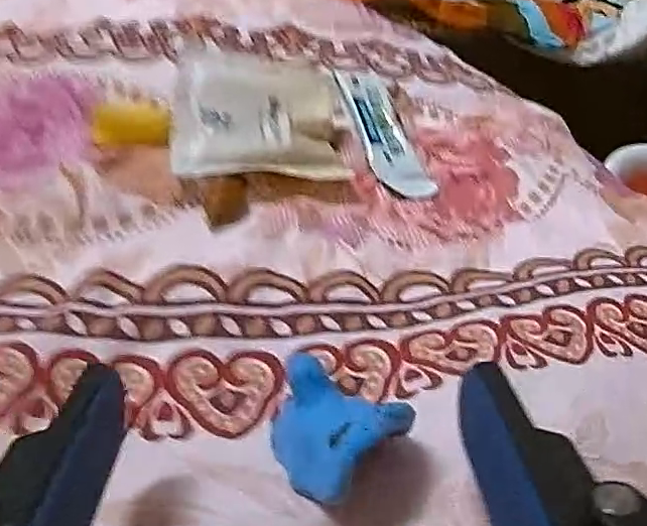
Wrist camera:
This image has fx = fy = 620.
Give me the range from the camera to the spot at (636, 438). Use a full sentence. From where the picture was taken, the spot at (636, 438) is about 15.5cm away.
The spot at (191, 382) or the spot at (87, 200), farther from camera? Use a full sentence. Depth comparison of the spot at (191, 382) and the spot at (87, 200): the farther is the spot at (87, 200).
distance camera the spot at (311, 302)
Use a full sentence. The scene depth at the spot at (311, 302) is 18.5cm.
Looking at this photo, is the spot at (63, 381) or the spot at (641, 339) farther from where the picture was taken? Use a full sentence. From the camera's viewpoint, the farther of the spot at (63, 381) and the spot at (641, 339) is the spot at (641, 339).
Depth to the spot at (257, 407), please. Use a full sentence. The spot at (257, 407) appears at a camera distance of 15.7cm.
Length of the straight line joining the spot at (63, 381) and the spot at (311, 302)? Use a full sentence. Measured point to point, the spot at (63, 381) and the spot at (311, 302) are 7.5cm apart.
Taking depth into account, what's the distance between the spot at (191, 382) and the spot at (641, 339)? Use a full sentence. The straight-line distance between the spot at (191, 382) and the spot at (641, 339) is 13.8cm.
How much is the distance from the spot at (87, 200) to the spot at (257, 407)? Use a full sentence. Between the spot at (87, 200) and the spot at (257, 407), the distance is 9.1cm.
